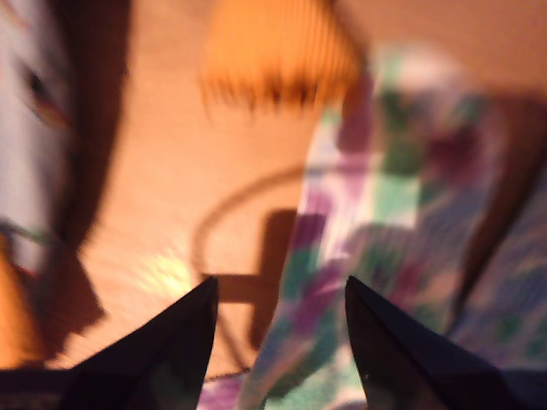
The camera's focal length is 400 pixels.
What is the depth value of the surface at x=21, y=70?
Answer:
Somewhere near 0.149 meters.
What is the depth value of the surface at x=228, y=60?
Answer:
Somewhere near 0.144 meters.
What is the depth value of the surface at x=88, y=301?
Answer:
Somewhere near 0.188 meters.
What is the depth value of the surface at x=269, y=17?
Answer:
Somewhere near 0.139 meters.
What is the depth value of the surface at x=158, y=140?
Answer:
Somewhere near 0.191 meters.
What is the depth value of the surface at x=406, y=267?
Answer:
Somewhere near 0.171 meters.
